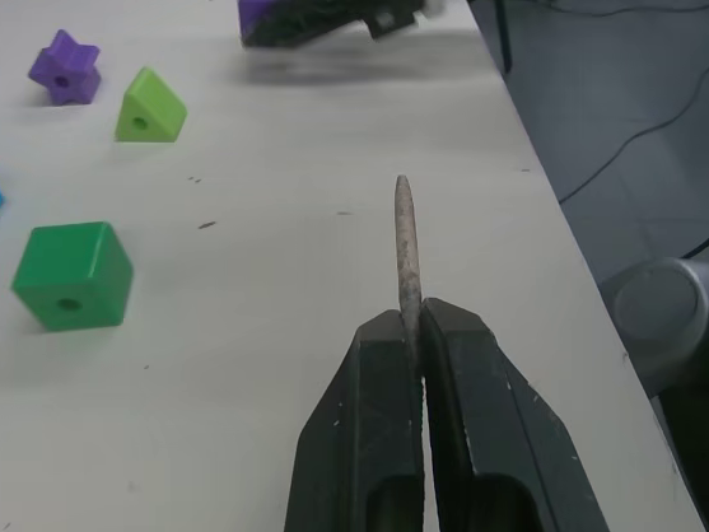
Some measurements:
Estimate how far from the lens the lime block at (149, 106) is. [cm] 26.3 centimetres.
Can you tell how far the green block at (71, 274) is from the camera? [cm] 17.6 centimetres.
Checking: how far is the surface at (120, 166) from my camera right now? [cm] 26.4 centimetres.
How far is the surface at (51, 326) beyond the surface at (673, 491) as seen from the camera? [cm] 4.4 centimetres.
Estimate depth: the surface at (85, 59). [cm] 29.5 centimetres.
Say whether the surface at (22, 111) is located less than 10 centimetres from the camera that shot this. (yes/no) No.
